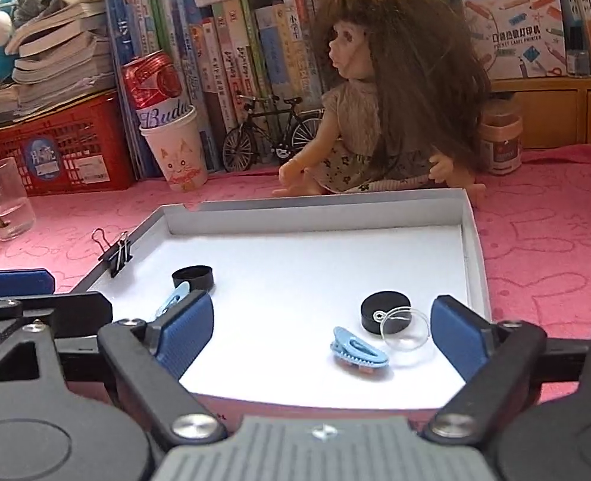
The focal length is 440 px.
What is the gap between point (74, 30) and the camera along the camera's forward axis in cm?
51.7

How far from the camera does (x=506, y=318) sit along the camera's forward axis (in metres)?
0.259

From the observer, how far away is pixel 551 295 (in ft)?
0.866

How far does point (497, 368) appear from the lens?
73 millimetres

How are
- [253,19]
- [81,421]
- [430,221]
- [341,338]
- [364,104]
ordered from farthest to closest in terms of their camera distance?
[253,19]
[364,104]
[430,221]
[341,338]
[81,421]

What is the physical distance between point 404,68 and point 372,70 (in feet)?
0.136

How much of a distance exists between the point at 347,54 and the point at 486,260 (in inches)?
9.06

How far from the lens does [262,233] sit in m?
0.419

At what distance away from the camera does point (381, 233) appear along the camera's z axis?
37.6cm

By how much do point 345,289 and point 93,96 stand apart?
46.4 centimetres

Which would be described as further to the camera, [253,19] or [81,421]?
[253,19]

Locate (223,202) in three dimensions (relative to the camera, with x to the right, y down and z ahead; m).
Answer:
(-0.069, -0.035, 0.424)

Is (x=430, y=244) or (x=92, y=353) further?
(x=430, y=244)

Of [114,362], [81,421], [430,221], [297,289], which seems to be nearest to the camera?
[81,421]

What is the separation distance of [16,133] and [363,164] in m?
0.609

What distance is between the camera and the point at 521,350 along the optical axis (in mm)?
79

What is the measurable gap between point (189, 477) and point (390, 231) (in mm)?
342

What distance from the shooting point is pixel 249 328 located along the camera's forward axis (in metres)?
0.304

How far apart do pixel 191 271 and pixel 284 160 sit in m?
0.261

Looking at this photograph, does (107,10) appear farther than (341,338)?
Yes

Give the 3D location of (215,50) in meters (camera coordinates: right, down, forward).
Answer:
(-0.110, -0.247, 0.544)

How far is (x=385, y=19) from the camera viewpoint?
0.346 metres

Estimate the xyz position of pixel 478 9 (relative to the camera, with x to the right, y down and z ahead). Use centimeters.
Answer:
(19.6, -24.6, 40.3)
